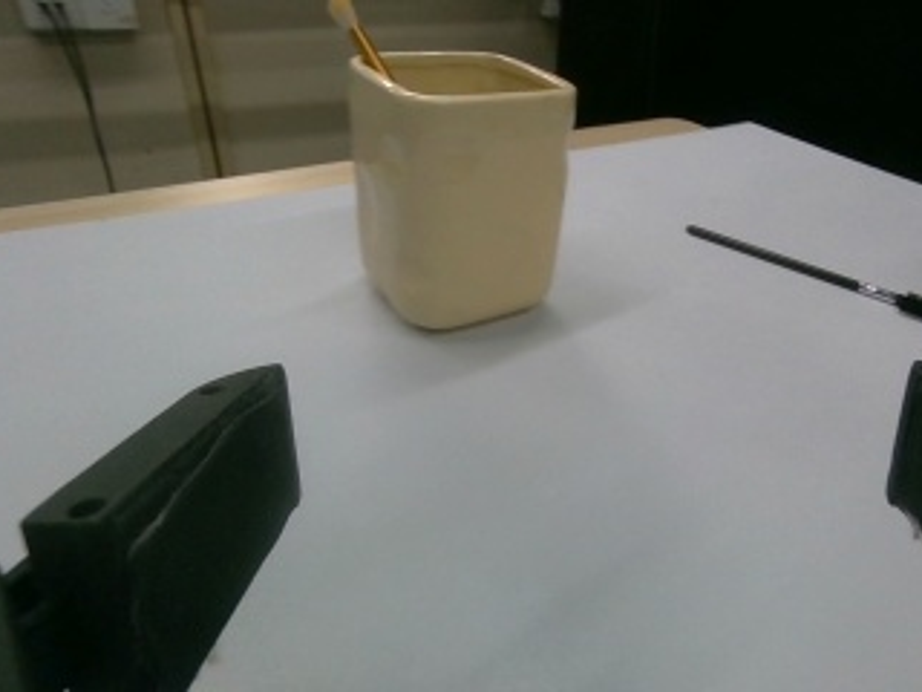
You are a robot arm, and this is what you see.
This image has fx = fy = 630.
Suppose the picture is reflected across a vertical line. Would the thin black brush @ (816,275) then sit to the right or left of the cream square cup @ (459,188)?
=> Left.
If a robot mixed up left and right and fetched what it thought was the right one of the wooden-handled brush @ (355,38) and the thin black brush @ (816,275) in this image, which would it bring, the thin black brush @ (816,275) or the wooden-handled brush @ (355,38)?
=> The wooden-handled brush.
